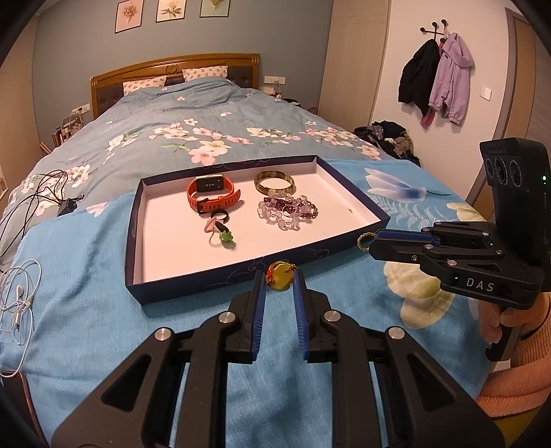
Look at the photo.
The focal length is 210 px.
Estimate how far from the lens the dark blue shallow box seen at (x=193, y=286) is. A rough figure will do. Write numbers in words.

Seven inches

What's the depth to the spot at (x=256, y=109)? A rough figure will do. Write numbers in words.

Forty-five inches

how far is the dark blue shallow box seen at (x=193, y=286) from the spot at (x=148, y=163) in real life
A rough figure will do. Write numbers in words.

Seventeen inches

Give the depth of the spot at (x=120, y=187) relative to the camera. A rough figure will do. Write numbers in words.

Fifteen inches

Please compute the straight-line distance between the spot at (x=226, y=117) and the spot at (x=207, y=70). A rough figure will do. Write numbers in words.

Forty-three inches

